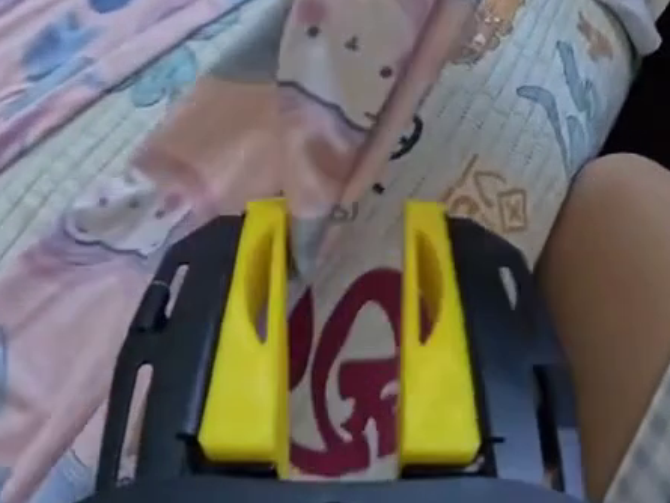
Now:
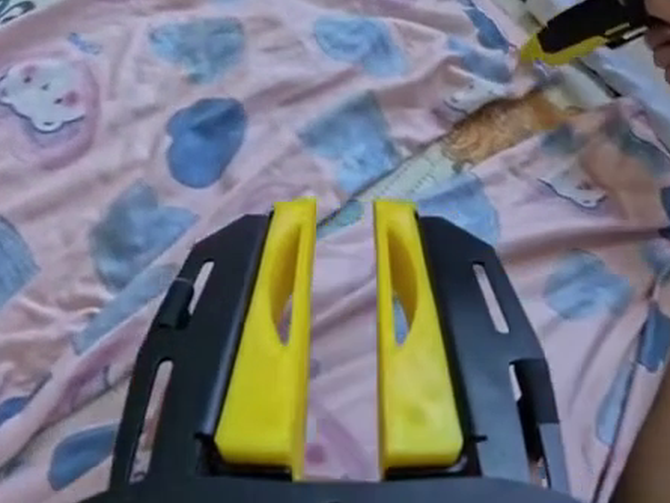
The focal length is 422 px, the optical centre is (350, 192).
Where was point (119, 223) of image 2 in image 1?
[47, 40]
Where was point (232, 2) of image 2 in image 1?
out of view
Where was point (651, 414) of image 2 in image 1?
[567, 214]
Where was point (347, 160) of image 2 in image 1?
out of view
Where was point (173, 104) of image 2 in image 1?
out of view
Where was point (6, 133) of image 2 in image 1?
out of view
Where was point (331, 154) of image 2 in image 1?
out of view
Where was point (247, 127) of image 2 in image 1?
out of view
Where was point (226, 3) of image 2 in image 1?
out of view
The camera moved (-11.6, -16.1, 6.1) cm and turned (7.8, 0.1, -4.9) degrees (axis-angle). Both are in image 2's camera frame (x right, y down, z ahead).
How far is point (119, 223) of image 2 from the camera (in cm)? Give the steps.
In image 1: (47, 40)
Lens distortion: too large to triangulate
Depth by eye ≈ 31.8 cm
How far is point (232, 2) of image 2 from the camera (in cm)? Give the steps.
In image 1: out of view, so can't triangulate
Depth by eye ≈ 46.6 cm
